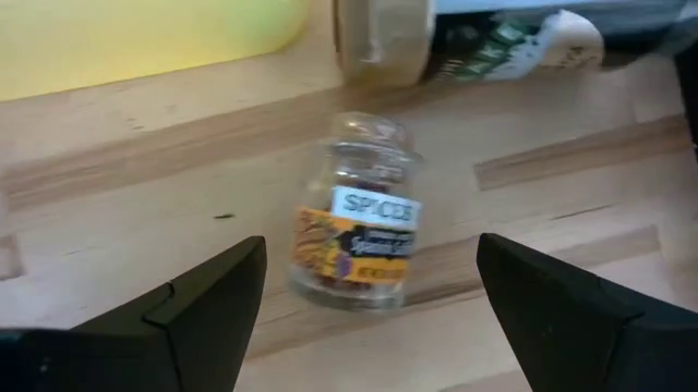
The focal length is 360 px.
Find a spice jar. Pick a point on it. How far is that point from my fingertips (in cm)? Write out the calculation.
Where the fingertips would meet: pixel (381, 254), depth ≈ 10.9 cm
Spice jar: pixel (357, 216), depth ≈ 10.8 cm
Ahead = object depth - fingertip depth = 10.8 - 10.9 = -0.1 cm
Right of the fingertips ≈ -0.8 cm
Down from the fingertips ≈ -1.2 cm
Distance = √(ahead² + right² + down²) = √((-0.1)² + (-0.8)² + (-1.2)²) = 1.4 cm
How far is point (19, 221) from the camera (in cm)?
13.9
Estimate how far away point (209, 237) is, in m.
0.142
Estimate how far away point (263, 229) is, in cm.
14.3
